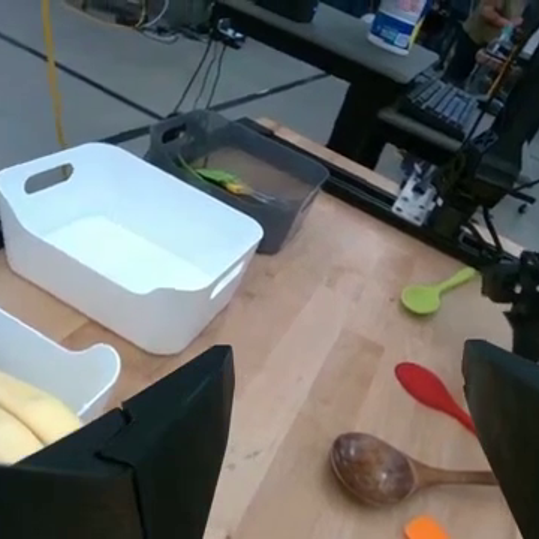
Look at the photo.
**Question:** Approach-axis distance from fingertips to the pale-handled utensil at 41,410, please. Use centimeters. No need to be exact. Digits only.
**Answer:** 10

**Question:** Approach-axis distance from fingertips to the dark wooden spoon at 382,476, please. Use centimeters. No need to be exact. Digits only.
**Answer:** 18

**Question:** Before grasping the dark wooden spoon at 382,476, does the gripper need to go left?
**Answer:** no

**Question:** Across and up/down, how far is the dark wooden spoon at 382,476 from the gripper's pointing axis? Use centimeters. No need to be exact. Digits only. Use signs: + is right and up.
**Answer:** 5, -20

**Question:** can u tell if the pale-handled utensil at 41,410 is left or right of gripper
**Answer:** left

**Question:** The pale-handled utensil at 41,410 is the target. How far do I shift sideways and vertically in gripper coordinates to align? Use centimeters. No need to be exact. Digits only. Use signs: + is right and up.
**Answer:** -13, -8

